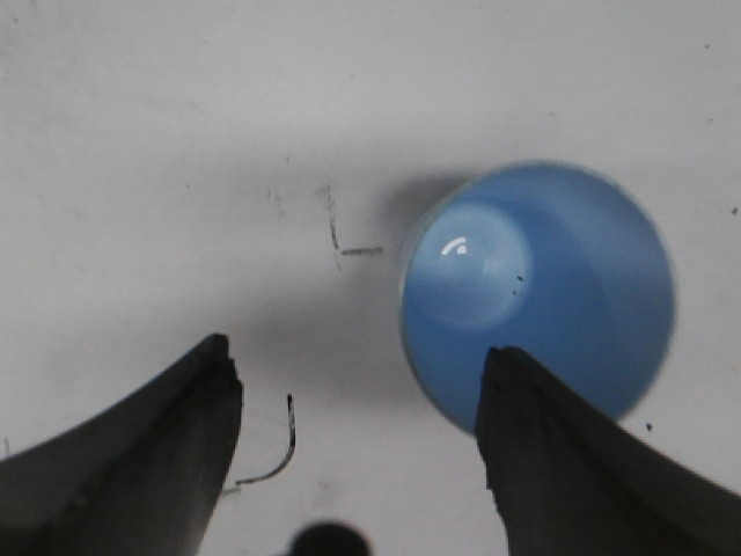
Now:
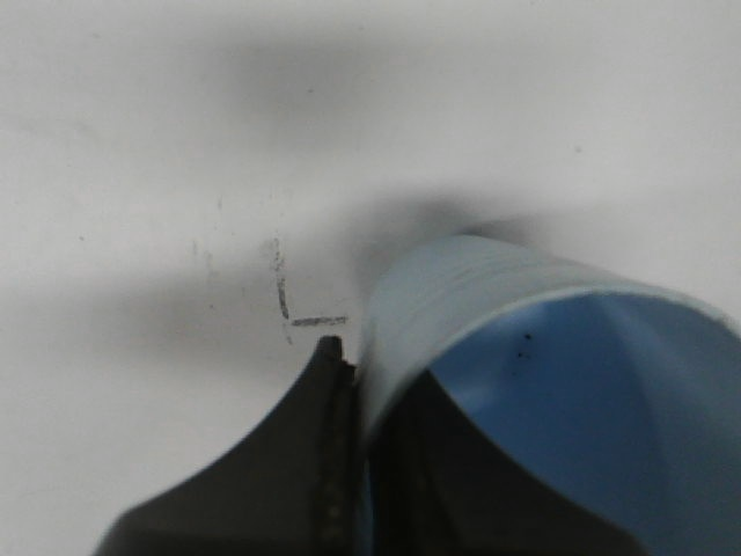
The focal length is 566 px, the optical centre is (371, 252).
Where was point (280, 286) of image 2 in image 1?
[332, 223]
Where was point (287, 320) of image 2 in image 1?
[337, 250]
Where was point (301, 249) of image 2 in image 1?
[347, 193]
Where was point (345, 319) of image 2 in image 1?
[382, 249]
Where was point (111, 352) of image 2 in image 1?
[205, 275]
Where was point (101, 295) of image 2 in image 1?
[200, 230]
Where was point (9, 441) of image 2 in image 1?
[125, 348]
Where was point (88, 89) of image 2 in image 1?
[197, 78]
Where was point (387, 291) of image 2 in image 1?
[413, 222]
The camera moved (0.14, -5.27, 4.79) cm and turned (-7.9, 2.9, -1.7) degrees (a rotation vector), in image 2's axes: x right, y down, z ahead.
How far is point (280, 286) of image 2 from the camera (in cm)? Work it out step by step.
In image 1: (332, 223)
Lens distortion: small
Without the rotation = (332, 223) rotated by (7.9, -2.9, 1.7) degrees = (304, 142)
Parallax in y = 142 − 286 = -144 px
Pixels from centre = 142 − 252 = -110 px
Depth = (focal length × move down − pixels from centre × move ahead) ÷ parallax = (566 × (-5.27) − (-110) × 4.79) ÷ (-144) = (-2982.82 − (-526.9)) ÷ (-144) = -2455.92 ÷ (-144) = 17.1 cm
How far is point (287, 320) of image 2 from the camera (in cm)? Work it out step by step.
In image 1: (337, 250)
Lens distortion: small
Without the rotation = (337, 250) rotated by (7.9, -2.9, 1.7) degrees = (309, 170)
Parallax in y = 170 − 320 = -150 px
Pixels from centre = 170 − 252 = -82 px
Depth = (focal length × move down − pixels from centre × move ahead) ÷ parallax = (566 × (-5.27) − (-82) × 4.79) ÷ (-150) = (-2982.82 − (-392.78)) ÷ (-150) = -2590.04 ÷ (-150) = 17.3 cm
